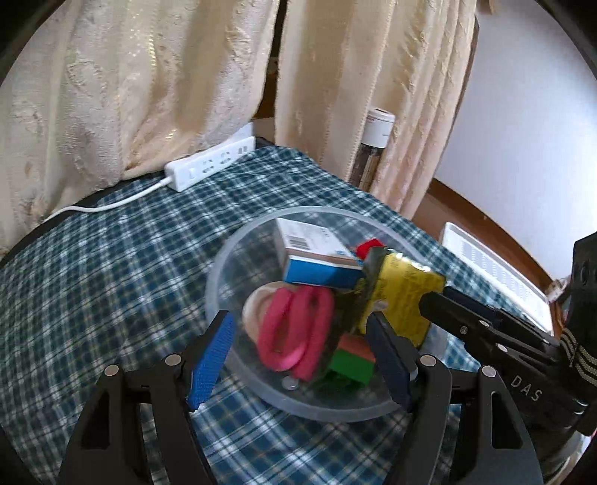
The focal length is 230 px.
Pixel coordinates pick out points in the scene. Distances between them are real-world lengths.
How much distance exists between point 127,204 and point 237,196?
0.187 meters

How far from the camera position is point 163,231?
0.839 ft

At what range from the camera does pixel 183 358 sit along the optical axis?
0.075 metres

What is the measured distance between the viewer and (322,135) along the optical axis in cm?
50.1

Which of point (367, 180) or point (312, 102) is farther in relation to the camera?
point (367, 180)

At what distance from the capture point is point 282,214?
10.04 inches

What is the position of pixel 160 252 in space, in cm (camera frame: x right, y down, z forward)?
(-16.2, 0.0, 23.4)

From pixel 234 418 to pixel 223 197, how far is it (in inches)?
11.16

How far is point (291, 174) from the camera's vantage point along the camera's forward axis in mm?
388

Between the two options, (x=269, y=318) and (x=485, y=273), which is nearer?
(x=269, y=318)

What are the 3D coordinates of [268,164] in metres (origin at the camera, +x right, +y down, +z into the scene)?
(-0.058, -0.166, 0.408)

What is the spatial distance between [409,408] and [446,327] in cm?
8.5

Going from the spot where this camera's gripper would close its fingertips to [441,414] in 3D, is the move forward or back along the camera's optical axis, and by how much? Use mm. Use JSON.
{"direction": "back", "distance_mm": 85}

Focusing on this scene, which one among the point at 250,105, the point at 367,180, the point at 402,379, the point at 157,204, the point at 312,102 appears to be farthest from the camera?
the point at 367,180

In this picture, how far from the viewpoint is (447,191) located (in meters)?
2.083

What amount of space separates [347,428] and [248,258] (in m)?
0.191

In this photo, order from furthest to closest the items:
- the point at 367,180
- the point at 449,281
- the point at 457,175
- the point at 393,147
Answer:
the point at 457,175 > the point at 393,147 > the point at 367,180 > the point at 449,281

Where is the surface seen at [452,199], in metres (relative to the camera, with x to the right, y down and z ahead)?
(1.689, -0.583, 2.070)

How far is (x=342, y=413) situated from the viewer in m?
0.120

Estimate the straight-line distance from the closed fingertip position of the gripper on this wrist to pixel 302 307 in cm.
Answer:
3.5

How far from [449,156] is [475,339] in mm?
2549

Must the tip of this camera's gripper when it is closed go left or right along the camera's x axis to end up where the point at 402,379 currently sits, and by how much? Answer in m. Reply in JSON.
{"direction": "right", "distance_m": 0.038}

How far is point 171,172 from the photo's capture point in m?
0.295

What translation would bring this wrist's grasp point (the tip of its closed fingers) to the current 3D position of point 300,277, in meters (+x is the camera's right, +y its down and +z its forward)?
(0.001, -0.017, 0.041)

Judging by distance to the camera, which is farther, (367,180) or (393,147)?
(393,147)

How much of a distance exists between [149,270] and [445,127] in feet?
4.773

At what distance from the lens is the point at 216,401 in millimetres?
142
